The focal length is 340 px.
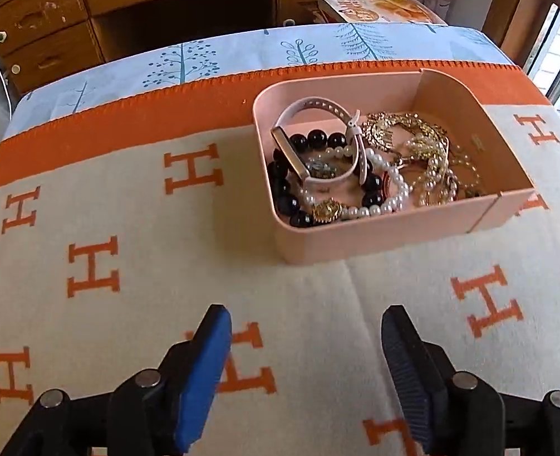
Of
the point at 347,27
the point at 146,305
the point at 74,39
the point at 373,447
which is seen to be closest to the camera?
the point at 373,447

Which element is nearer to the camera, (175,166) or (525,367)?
(525,367)

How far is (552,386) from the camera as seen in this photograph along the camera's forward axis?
0.161m

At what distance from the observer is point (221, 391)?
0.590 feet

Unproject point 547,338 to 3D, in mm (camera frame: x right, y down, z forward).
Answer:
(188, 79, 179)

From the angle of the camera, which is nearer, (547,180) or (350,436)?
(350,436)

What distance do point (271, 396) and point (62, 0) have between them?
976mm

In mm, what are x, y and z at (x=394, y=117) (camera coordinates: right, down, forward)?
(97, -95, 272)

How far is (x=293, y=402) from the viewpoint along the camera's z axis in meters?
0.176

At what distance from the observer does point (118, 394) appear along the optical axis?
69mm

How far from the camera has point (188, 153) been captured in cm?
26.7

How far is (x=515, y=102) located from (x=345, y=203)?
258 millimetres

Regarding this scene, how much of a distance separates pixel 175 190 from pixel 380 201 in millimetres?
149

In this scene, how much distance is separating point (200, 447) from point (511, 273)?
23.7 centimetres

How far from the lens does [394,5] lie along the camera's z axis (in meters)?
0.615

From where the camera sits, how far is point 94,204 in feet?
0.810

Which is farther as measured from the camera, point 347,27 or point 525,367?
point 347,27

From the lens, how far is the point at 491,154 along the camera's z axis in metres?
0.221

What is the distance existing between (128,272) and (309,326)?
12.7cm

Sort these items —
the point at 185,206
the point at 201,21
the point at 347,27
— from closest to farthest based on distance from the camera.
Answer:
the point at 185,206, the point at 347,27, the point at 201,21

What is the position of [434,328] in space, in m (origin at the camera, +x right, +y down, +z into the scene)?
(0.096, 0.063, 0.192)

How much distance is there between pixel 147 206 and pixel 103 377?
0.127 metres

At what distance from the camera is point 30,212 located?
0.246 m
